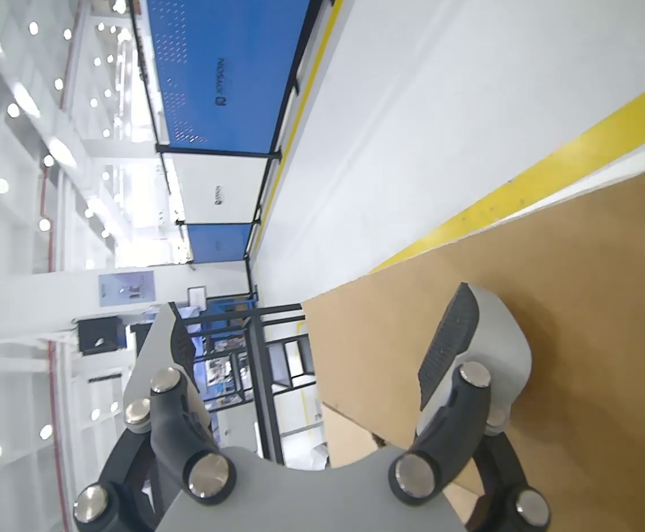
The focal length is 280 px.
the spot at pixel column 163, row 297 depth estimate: 3.89 m.
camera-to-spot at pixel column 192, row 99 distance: 2.17 m.
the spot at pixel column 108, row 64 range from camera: 4.68 m.
